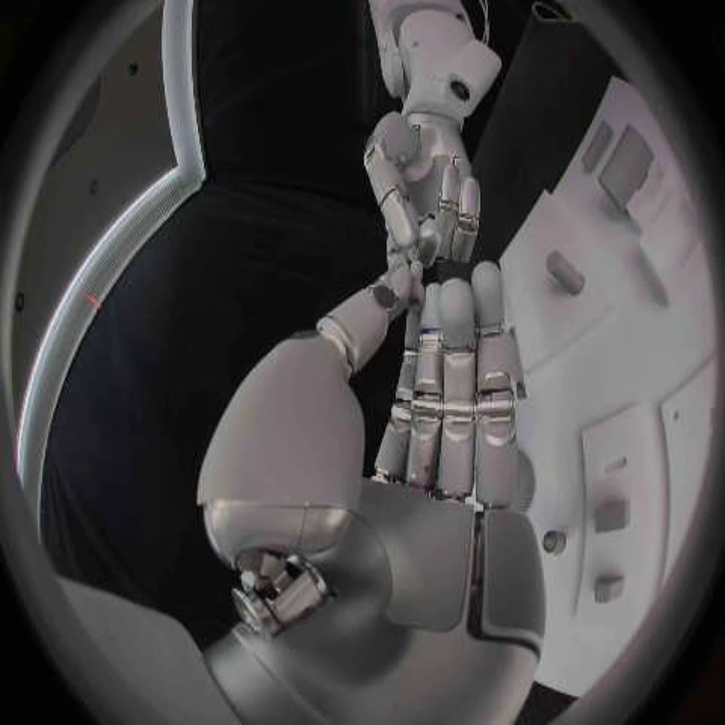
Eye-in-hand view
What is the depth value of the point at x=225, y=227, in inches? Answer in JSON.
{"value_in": 35.5}

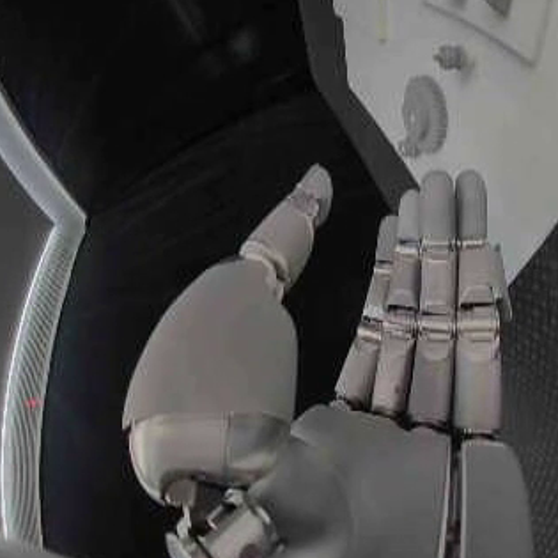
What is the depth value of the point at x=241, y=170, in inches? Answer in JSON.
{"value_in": 43.6}

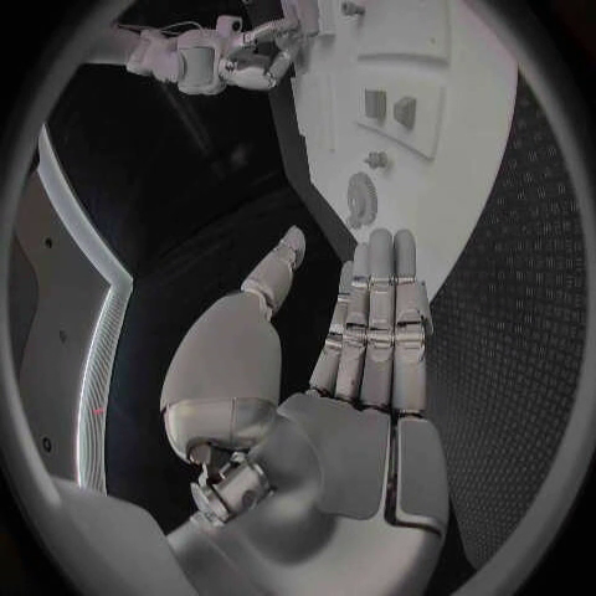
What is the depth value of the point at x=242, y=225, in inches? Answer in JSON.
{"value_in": 46.0}

